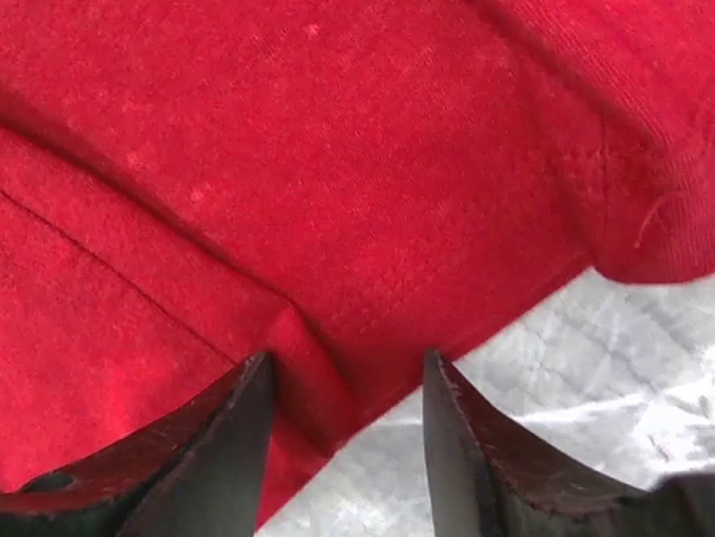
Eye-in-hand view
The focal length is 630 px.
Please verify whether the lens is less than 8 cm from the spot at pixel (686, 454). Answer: no
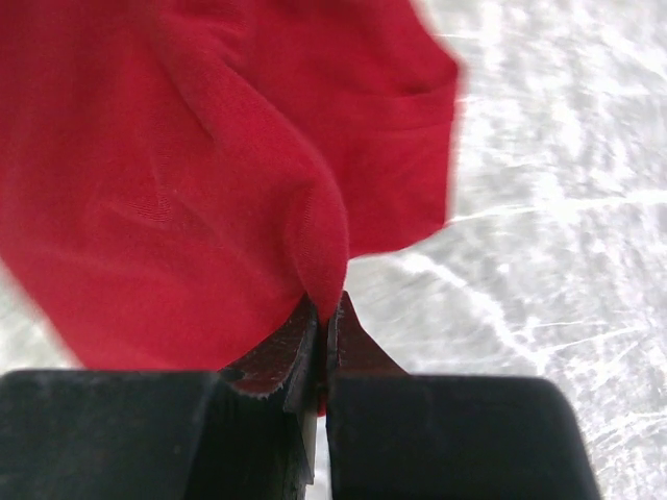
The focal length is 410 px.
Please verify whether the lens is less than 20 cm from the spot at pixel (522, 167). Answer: no
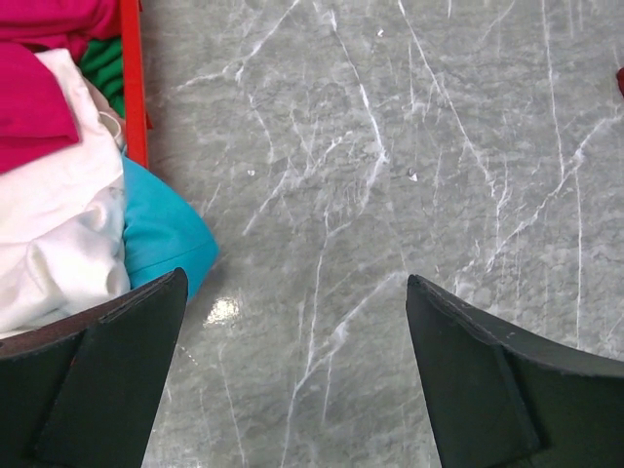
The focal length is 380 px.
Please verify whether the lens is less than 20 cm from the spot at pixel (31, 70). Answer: no
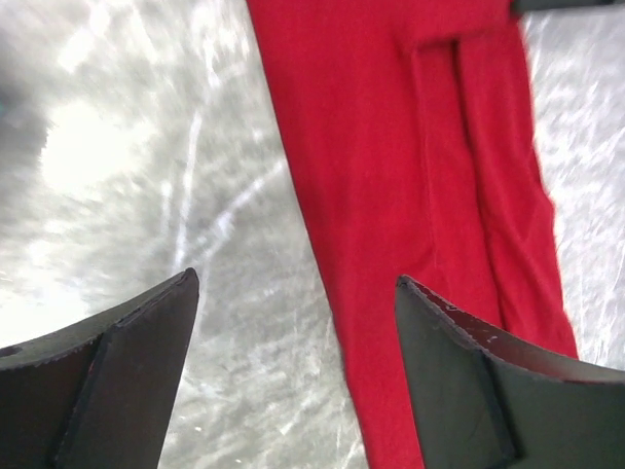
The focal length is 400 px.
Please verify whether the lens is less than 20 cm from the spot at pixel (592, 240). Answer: no
